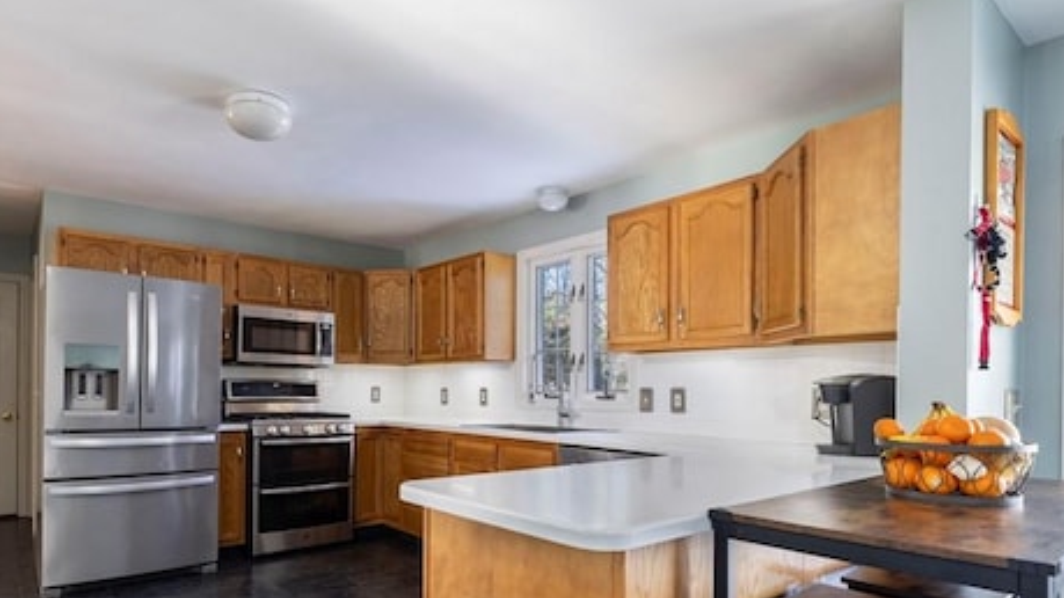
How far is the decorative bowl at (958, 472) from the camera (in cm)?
139.9
